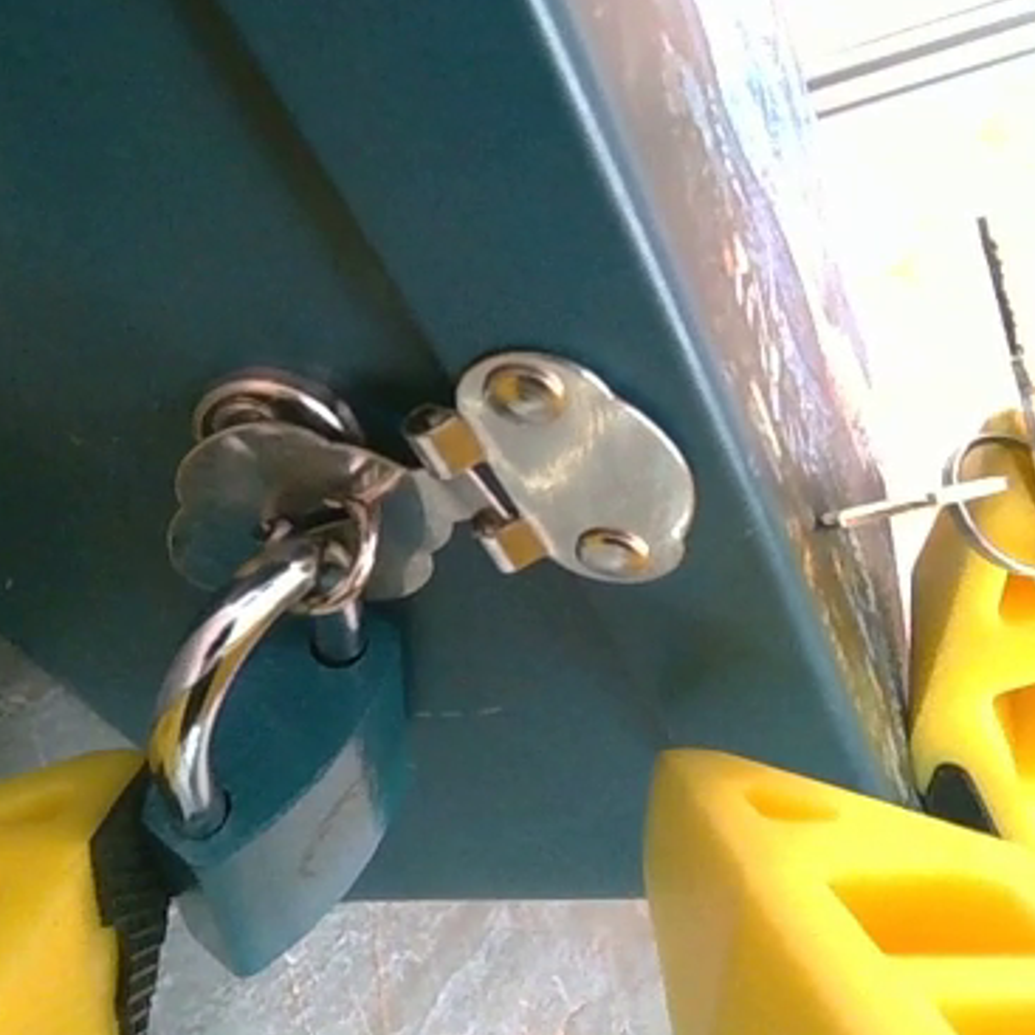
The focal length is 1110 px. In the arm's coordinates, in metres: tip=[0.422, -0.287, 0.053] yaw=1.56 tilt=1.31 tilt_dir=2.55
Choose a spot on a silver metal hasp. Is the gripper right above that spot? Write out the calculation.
Silver metal hasp: pixel (562, 461)
Going straight down, the gripper lands at: (406, 802)
Gap right in the picture ≈ -0.027 m (measured parallel to the ground, though from here the point appears right of the landing spot)
Gap up in the picture ≈ 0.015 m
Picture right, in the arm's axes = (cos(yaw), sin(yaw)) = (cos(1.56), sin(1.56)) = (0.011, 1.000)
Picture up, in the arm's axes = (-sin(yaw), cos(yaw)) = (-1.000, 0.011)
Move = gap right × picture right + gap up × picture up = -0.027 × (0.011, 1.000) + 0.015 × (-1.000, 0.011) = (-0.015, -0.027) m
Target = tip + move = (0.422, -0.287) + (-0.015, -0.027) = (0.407, -0.314) m
Length of the move = √((-0.015)² + (-0.027)²) = 0.031 m
Lined up (within 0.02 m)? 0.031 ≥ 0.02, so no
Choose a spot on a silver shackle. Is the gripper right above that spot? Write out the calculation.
Silver shackle: pixel (198, 700)
Going straight down, the gripper lands at: (406, 802)
Gap right in the picture ≈ -0.029 m
Gap up in the picture ≈ 0.003 m
Picture right, in the arm's axes = (cos(yaw), sin(yaw)) = (cos(1.56), sin(1.56)) = (0.011, 1.000)
Picture up, in the arm's axes = (-sin(yaw), cos(yaw)) = (-1.000, 0.011)
Move = gap right × picture right + gap up × picture up = -0.029 × (0.011, 1.000) + 0.003 × (-1.000, 0.011) = (-0.003, -0.029) m
Target = tip + move = (0.422, -0.287) + (-0.003, -0.029) = (0.419, -0.316) m
Length of the move = √((-0.003)² + (-0.029)²) = 0.029 m
Lined up (within 0.02 m)? 0.029 ≥ 0.02, so no
